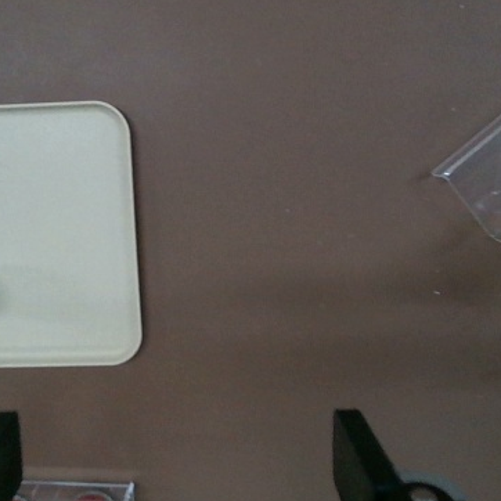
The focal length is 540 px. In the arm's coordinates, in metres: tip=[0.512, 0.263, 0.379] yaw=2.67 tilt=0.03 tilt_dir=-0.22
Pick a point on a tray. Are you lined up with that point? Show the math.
Tray: at (40, 188)
Going straight down, the gripper lands at: (217, 231)
Gap right in the picture ~ -0.176 m
Gap up in the picture ~ 0.047 m
Picture right, in the arm's axes = (cos(yaw), sin(yaw)) = (cos(2.67), sin(2.67)) = (-0.891, 0.454)
Picture up, in the arm's axes = (-sin(yaw), cos(yaw)) = (-0.454, -0.891)
Move = gap right * picture right + gap up * picture up = -0.176 * (-0.891, 0.454) + 0.047 * (-0.454, -0.891) = (0.135, -0.122) m
Target = tip + move = (0.512, 0.263) + (0.135, -0.122) = (0.647, 0.141) m
Distance to move = sqrt(0.135**2 + (-0.122)**2) = 0.182 m
Lined up (within 0.02 m)? 0.182 >= 0.02, so no
